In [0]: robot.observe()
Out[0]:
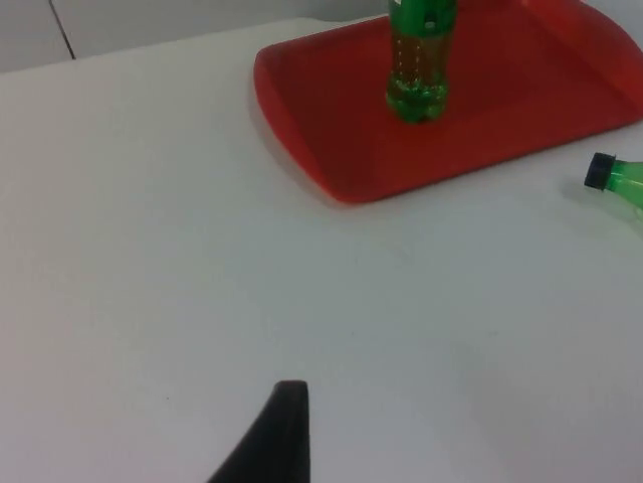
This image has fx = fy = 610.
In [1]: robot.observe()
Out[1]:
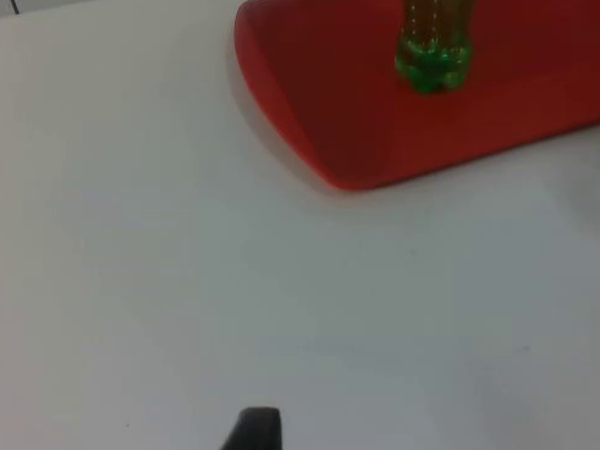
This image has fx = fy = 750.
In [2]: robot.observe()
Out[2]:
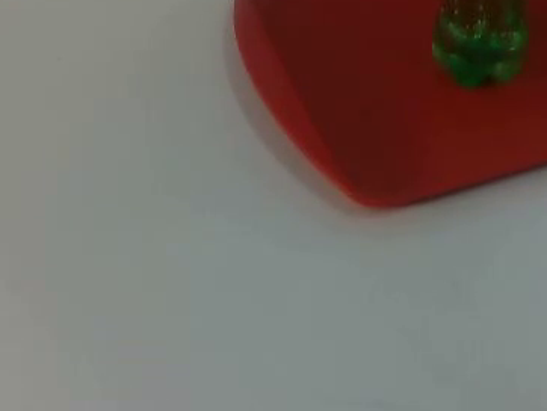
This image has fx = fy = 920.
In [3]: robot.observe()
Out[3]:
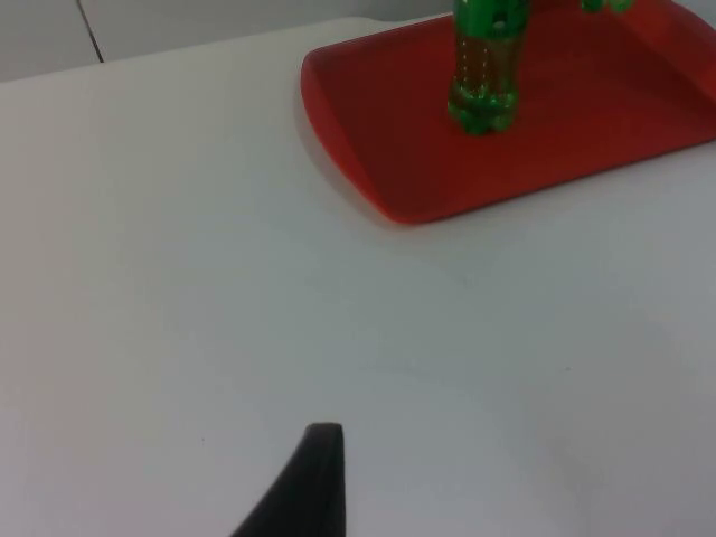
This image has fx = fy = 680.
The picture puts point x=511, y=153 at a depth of 23.1 inches.
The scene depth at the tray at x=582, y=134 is 23.5 inches.
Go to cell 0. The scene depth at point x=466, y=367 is 17.3 inches.
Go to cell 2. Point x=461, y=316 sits 19.1 inches from the camera.
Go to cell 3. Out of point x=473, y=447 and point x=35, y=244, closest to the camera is point x=473, y=447.
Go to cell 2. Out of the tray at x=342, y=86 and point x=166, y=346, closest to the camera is point x=166, y=346.
